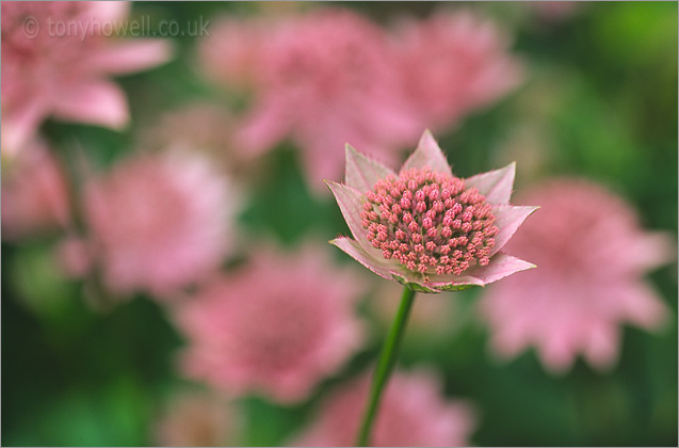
The dome of tiny buds — depth, in centimeters?
14.0 centimetres
How far does the camera sit from the pointed bract at (351, 211), in centimeters?
14.2 centimetres
Say how far the spot at (383, 197) is from the dome of tiny buds at (429, 222). Answer in centimeters.
0.7 centimetres
The spot at (141, 59) vs the spot at (383, 197), which is nearer the lens?
the spot at (383, 197)
Give the depth of the spot at (442, 182) relative to the camera. Answer in centimeters.
14.3 centimetres
